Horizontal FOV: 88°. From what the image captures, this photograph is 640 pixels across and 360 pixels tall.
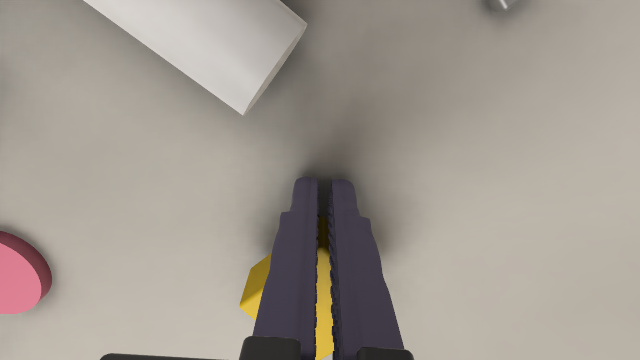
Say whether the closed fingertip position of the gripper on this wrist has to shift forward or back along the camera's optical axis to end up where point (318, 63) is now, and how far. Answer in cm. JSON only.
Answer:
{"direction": "back", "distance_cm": 2.2}

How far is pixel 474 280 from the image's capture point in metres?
0.191

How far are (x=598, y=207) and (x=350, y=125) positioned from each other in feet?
0.449

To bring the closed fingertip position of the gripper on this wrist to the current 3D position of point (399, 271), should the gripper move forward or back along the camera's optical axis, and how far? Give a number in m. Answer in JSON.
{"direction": "forward", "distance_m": 0.021}

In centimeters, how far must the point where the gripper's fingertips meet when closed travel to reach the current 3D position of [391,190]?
3.5

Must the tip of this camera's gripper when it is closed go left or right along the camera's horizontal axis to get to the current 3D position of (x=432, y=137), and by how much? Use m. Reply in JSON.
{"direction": "right", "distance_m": 0.052}

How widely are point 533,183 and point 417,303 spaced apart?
9.2cm

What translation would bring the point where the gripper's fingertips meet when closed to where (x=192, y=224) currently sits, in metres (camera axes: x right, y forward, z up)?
(-0.070, 0.010, -0.017)

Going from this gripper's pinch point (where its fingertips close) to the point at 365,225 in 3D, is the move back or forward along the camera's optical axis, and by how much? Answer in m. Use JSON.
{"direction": "back", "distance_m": 0.044}

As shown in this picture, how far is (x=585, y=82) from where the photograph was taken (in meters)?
0.148

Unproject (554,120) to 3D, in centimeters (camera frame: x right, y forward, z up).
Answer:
(10.9, 15.5, 2.8)

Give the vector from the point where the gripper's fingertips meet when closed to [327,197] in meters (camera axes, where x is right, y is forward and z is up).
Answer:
(0.002, 0.003, -0.002)

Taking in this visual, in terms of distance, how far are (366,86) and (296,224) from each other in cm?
7.1

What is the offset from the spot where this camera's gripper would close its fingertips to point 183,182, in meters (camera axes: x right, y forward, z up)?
(-0.071, 0.000, 0.005)

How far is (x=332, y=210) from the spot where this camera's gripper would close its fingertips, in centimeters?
2.8

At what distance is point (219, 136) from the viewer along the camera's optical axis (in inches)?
6.25

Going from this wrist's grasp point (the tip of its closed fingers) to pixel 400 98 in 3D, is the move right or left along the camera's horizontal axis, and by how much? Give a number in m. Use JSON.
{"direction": "right", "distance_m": 0.035}

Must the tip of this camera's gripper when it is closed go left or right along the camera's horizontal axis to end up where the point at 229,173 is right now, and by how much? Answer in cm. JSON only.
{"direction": "left", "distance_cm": 4.7}

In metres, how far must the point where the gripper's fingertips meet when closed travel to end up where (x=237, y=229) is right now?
0.051

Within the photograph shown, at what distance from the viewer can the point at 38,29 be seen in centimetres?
14.1
